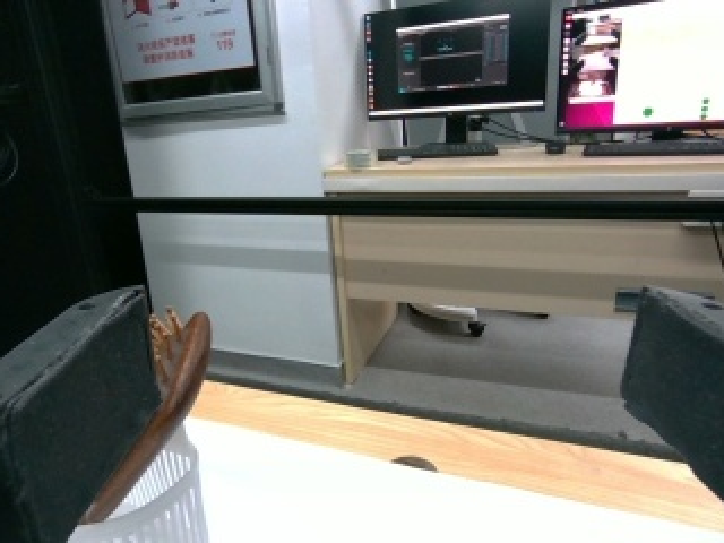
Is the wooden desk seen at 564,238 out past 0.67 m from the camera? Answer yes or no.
Yes
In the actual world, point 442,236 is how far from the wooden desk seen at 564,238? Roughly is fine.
0.3 m
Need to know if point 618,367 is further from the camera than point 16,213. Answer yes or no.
Yes
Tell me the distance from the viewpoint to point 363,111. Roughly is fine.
1.7 m
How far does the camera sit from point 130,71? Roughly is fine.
1.5 m
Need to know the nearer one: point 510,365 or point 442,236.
Point 442,236
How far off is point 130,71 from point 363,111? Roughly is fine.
0.8 m
